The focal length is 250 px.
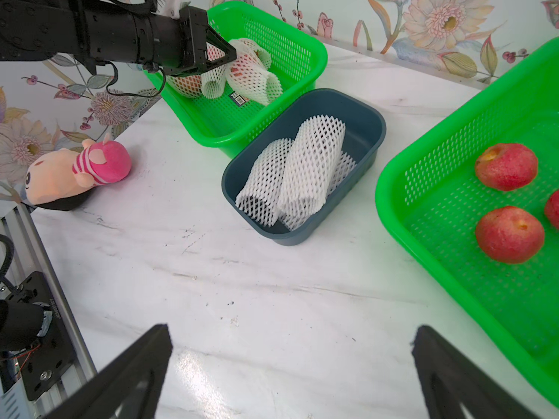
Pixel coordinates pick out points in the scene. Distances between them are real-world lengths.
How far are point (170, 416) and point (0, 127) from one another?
611 mm

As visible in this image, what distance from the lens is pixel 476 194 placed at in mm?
336

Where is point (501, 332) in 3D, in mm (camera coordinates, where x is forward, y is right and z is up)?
(197, 180, -93)

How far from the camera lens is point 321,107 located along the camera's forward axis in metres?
0.434

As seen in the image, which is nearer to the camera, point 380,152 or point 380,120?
point 380,120

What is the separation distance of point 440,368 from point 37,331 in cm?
54.9

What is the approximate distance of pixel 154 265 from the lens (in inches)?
17.02

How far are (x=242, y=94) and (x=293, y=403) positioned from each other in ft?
1.577

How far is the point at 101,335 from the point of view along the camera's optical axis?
40.3 cm

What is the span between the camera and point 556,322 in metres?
0.258

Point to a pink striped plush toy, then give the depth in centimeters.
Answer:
[71,173], 48.9 centimeters

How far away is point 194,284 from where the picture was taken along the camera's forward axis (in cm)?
39.7

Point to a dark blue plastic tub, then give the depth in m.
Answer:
[366,133], 0.407 m

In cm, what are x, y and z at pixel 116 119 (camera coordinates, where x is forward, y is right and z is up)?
(65.8, -41.5, 21.6)

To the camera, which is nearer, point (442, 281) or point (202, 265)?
point (442, 281)

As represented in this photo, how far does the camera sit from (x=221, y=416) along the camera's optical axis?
0.311 metres

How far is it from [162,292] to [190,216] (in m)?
0.124

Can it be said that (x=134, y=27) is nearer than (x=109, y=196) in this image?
Yes

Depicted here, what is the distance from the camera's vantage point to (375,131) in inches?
15.15
